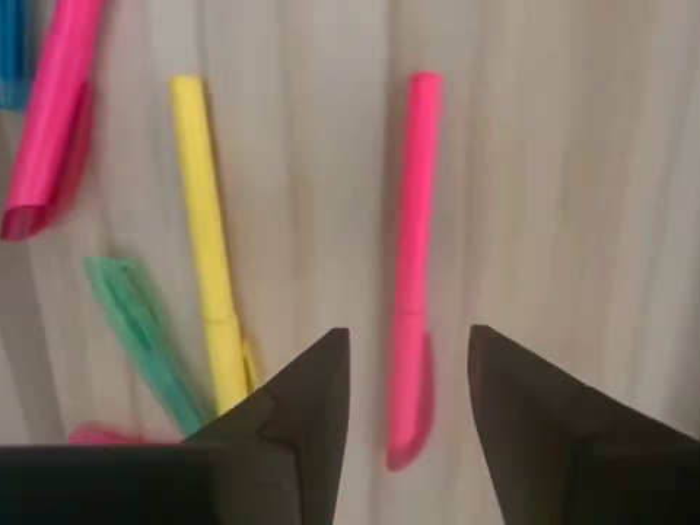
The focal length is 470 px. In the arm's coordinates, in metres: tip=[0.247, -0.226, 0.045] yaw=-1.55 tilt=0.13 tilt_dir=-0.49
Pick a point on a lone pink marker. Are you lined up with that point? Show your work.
Lone pink marker: at (411, 277)
Going straight down, the gripper lands at: (387, 277)
Gap right in the image ≈ 0.008 m
Gap up in the image ≈ 0.002 m
Image right, in the arm's axes = (cos(yaw), sin(yaw)) = (cos(-1.55), sin(-1.55)) = (0.021, -1.000)
Image up, in the arm's axes = (-sin(yaw), cos(yaw)) = (1.000, 0.021)
Move = gap right · image right + gap up · image up = 0.008 · (0.021, -1.000) + 0.002 · (1.000, 0.021) = (0.002, -0.008) m
Target = tip + move = (0.247, -0.226) + (0.002, -0.008) = (0.249, -0.234) m
Distance to move = √(0.002² + (-0.008)²) = 0.008 m
Lined up (within 0.02 m)? 0.008 < 0.02, so yes
